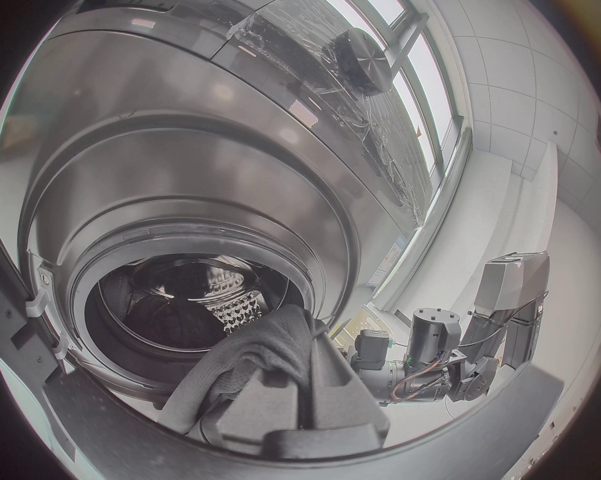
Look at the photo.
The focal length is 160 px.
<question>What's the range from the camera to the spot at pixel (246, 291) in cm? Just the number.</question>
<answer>52.0</answer>
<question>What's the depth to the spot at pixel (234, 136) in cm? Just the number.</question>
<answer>8.6</answer>
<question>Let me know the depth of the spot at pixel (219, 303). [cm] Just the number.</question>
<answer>47.7</answer>
